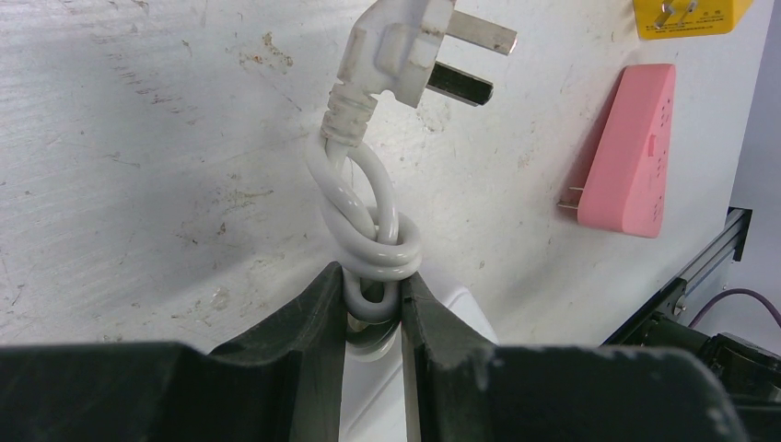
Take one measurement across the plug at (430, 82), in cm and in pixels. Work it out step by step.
Physical size ≈ 4.1 cm
Endpoints: (344, 54), (486, 101)
Apparent size = √((486 − 344)² + (101 − 54)²) = 150 px
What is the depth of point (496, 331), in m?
0.308
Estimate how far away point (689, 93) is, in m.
0.388
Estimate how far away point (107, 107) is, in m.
0.134
